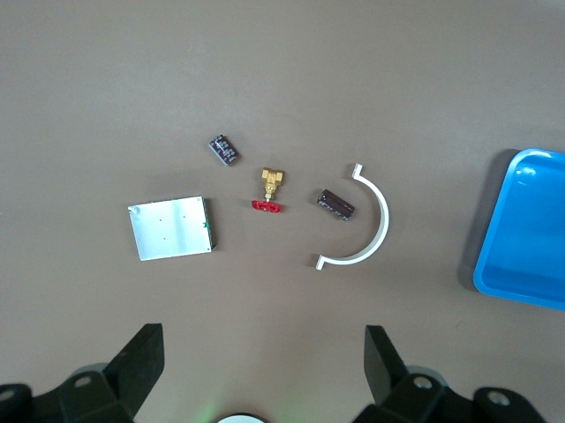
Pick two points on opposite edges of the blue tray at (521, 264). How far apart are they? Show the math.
Physical size: about 26.2 cm
Edge pixels: (519, 152), (519, 300)
Apparent size = 300 - 152 = 148 px
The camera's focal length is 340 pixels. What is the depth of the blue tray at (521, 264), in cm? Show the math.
Distance = focal length * physical size / apparent size = 340 * 26.2 / 148 = 60.2 cm
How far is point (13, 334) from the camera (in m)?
0.669
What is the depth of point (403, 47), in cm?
56.4
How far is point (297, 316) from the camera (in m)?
0.654
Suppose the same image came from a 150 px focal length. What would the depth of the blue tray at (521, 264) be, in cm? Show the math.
Distance = focal length * physical size / apparent size = 150 * 26.2 / 148 = 26.6 cm
